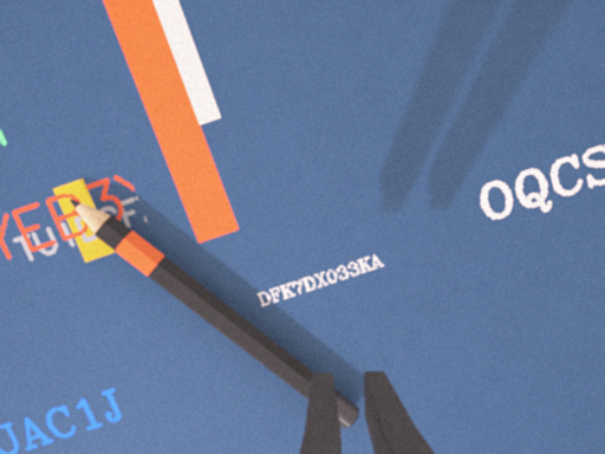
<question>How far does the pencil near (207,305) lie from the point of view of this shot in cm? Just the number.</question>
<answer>15.0</answer>
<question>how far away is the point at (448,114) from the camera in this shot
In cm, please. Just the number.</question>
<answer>14.9</answer>
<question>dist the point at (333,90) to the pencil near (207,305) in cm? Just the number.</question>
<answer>7.2</answer>
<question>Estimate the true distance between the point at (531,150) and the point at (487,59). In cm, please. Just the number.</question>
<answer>3.0</answer>
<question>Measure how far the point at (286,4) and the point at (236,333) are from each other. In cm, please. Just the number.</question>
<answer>9.5</answer>
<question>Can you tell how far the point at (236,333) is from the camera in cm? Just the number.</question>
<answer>15.3</answer>
